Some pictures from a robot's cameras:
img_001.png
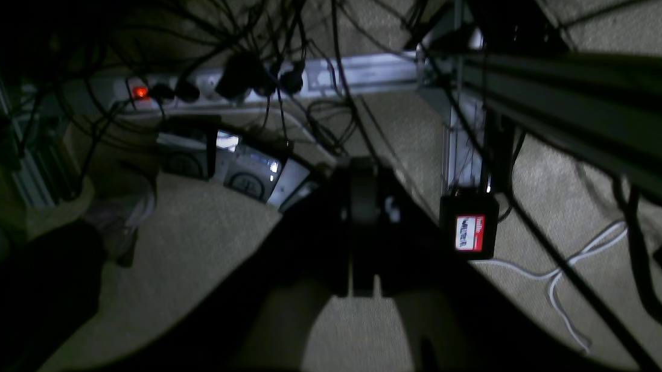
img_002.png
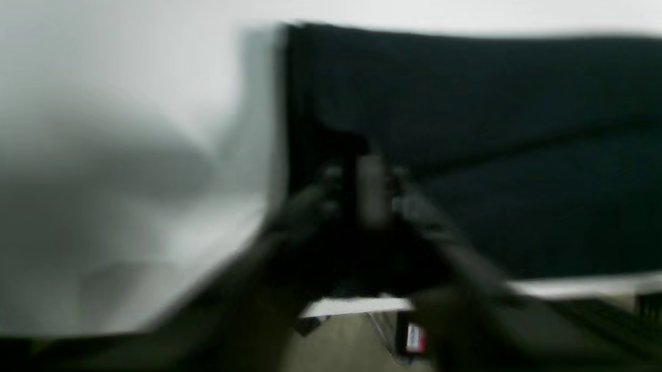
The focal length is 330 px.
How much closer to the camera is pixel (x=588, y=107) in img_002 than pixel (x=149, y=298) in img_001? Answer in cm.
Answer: 66 cm.
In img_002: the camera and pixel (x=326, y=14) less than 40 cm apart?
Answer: Yes.
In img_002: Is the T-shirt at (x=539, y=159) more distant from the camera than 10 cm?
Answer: Yes.
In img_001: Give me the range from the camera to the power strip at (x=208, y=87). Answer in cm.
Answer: Approx. 53 cm.
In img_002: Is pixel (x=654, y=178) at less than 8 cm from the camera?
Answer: No.
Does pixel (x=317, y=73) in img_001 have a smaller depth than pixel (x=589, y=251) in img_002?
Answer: No.
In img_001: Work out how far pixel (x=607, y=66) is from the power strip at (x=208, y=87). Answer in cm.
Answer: Approx. 51 cm.
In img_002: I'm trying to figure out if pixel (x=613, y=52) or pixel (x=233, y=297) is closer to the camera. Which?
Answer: Pixel (x=233, y=297).
